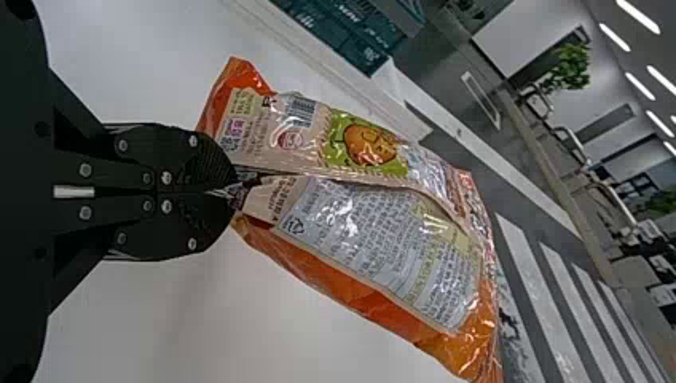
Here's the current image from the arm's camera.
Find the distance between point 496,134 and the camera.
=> Around 209.9 inches.
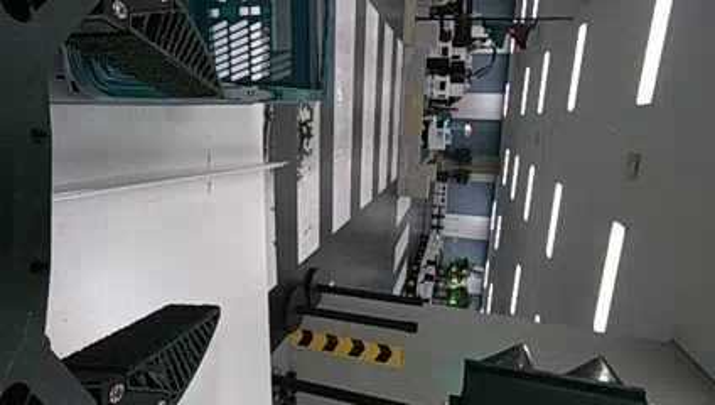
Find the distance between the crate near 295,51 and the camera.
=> Around 16.4 inches.
